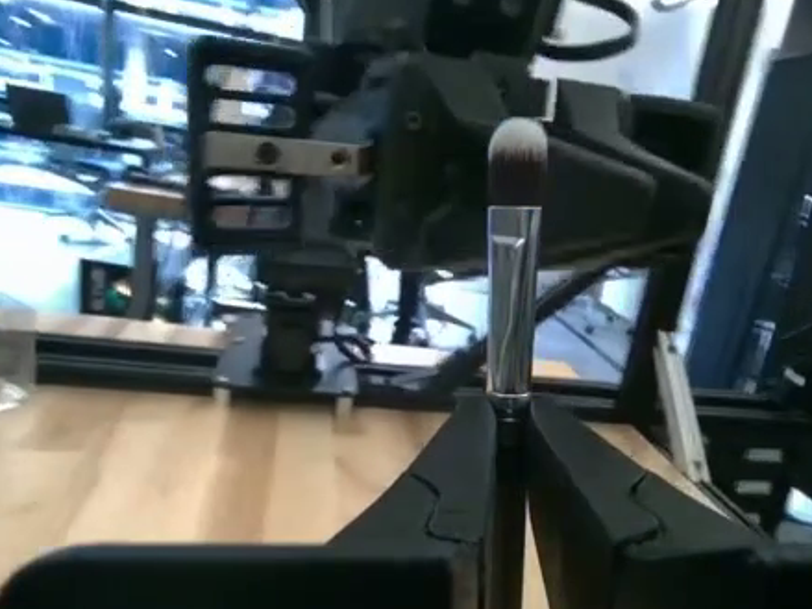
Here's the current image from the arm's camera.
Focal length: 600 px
Q1. How far away from the viewer does the thin dark brush at column 516, row 152 sit (m)? A rough figure will do. Digits only.
A1. 0.09

